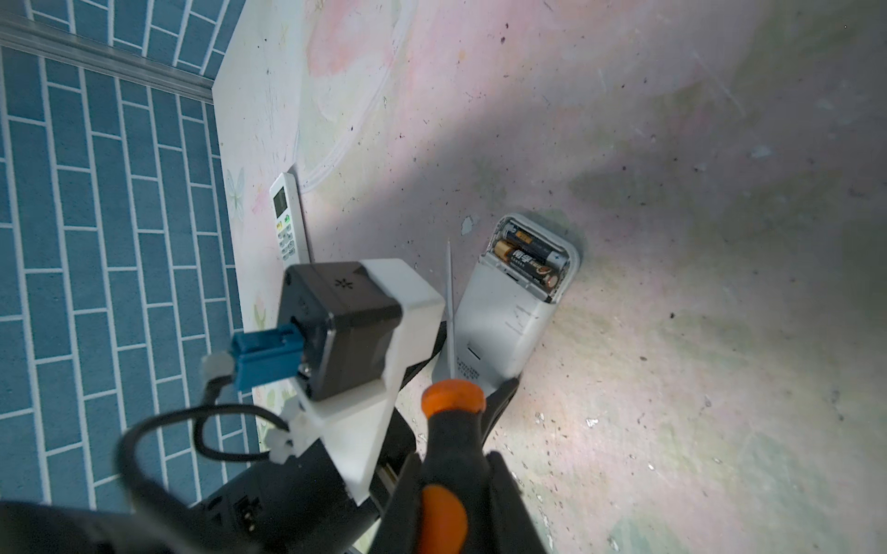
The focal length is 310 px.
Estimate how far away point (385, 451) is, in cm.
14.4
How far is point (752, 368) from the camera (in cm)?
12.9
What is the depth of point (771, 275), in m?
0.123
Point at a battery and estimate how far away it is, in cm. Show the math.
Pixel: (528, 266)
Edge pixels: (495, 245), (556, 283)
Size in pixels = √((556 - 495)² + (283 - 245)²) = 72 px
Actual size ≈ 4.1 cm
Distance = focal length × actual size / size in pixels = 310 × 4.1 / 72 = 17.7 cm
